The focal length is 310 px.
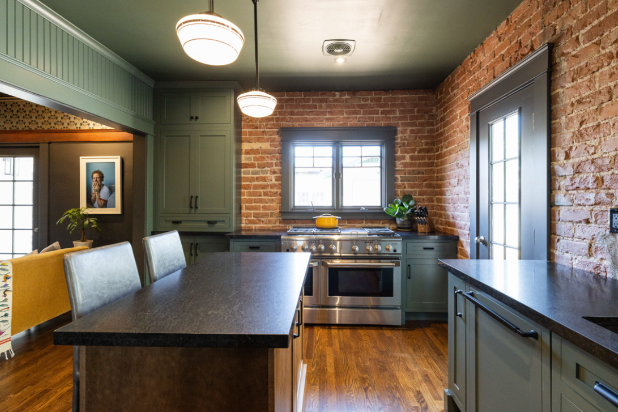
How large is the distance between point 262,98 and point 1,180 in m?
4.75

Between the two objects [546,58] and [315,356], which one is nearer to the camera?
[546,58]

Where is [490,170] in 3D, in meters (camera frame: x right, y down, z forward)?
(1.50, -0.29, 2.60)

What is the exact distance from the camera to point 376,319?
3184 millimetres

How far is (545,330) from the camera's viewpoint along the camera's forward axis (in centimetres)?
104

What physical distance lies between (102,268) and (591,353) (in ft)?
5.67

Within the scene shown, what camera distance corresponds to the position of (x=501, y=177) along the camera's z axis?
2.43 metres

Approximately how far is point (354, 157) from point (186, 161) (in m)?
2.01

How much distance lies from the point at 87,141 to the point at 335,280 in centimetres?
372

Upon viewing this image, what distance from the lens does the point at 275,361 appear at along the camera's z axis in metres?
0.97

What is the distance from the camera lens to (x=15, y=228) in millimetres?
4375

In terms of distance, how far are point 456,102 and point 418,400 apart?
2.73 m

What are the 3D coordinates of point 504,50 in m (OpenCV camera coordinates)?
(1.48, -1.18, 2.38)

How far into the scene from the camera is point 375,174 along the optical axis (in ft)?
13.0

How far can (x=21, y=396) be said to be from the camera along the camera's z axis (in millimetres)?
1969

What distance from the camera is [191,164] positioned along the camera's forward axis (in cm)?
361

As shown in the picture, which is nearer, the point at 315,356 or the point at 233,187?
the point at 315,356

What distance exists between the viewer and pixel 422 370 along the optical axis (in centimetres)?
234

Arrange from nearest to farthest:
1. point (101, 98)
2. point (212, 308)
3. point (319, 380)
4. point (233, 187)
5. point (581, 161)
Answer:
point (212, 308)
point (581, 161)
point (319, 380)
point (101, 98)
point (233, 187)

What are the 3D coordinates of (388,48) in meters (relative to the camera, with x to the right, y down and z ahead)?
(0.72, -1.42, 2.85)

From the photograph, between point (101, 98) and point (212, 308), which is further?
point (101, 98)

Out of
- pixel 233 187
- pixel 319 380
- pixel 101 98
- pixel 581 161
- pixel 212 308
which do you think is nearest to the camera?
pixel 212 308

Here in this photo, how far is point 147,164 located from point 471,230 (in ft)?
11.2
